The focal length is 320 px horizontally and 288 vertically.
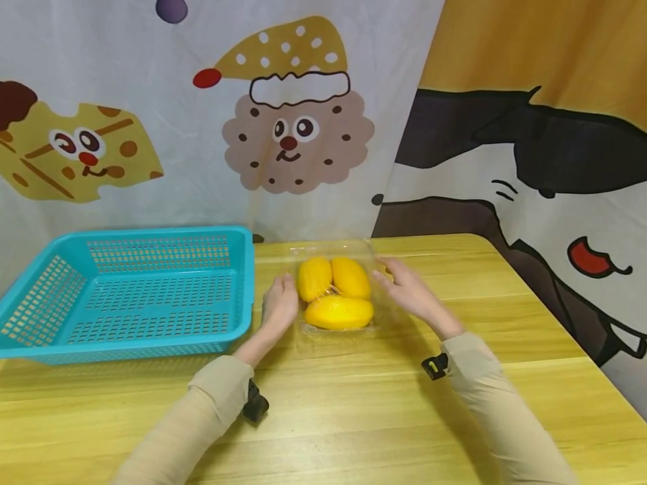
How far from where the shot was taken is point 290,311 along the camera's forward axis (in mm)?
453

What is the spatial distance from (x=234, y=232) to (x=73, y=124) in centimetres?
30.4

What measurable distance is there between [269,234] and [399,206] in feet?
0.959

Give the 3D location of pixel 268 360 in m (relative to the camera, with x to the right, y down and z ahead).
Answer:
(-0.087, 0.207, 0.495)

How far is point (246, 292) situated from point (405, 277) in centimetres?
23.8

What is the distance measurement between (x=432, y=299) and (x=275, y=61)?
1.366ft

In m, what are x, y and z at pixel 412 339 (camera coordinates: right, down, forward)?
(0.152, 0.184, 0.551)

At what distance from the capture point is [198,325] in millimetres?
527

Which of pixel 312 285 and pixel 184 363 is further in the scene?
pixel 312 285

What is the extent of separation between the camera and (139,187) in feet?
1.822

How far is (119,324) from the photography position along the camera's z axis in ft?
1.679

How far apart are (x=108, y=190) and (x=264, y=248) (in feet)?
1.054

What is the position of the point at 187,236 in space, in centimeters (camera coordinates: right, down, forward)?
(-25.6, -1.3, 58.0)

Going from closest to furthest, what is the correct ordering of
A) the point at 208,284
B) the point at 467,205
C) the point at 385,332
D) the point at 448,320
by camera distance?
the point at 448,320
the point at 385,332
the point at 208,284
the point at 467,205

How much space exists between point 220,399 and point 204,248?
33.3cm

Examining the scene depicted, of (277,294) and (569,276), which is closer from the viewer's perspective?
(277,294)

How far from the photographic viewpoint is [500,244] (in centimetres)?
74.9

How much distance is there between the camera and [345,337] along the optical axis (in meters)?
0.538

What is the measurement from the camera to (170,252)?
1.943ft

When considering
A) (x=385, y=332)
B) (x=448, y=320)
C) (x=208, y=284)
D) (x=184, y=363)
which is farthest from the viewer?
(x=208, y=284)

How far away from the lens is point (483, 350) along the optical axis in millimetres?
390

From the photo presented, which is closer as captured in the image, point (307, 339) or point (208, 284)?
point (307, 339)

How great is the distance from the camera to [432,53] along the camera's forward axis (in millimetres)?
470
